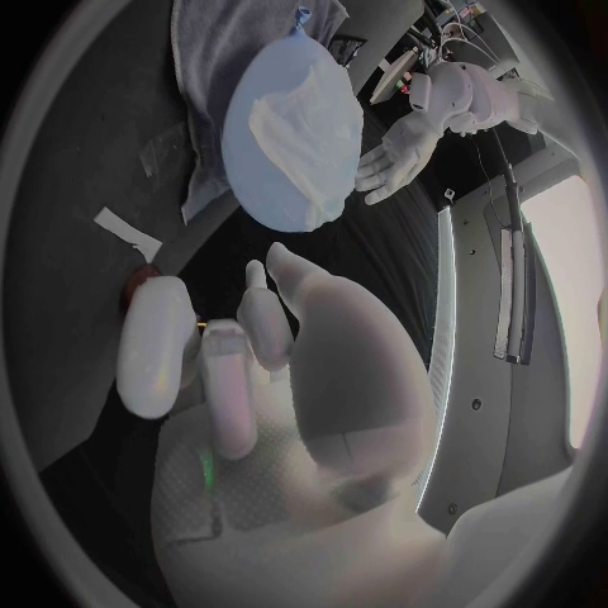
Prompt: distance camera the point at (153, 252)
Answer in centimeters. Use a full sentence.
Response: From where the picture was taken, the point at (153, 252) is about 19.8 cm away.

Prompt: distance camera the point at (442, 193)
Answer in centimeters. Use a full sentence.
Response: From where the picture was taken, the point at (442, 193) is about 178.8 cm away.

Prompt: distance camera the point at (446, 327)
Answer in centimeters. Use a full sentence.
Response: From where the picture was taken, the point at (446, 327) is about 126.3 cm away.

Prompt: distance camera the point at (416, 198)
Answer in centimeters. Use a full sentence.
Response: From where the picture was taken, the point at (416, 198) is about 160.0 cm away.

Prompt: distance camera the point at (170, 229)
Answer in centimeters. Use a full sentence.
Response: From where the picture was taken, the point at (170, 229) is about 20.8 cm away.

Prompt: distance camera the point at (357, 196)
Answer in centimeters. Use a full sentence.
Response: From where the picture was taken, the point at (357, 196) is about 108.1 cm away.

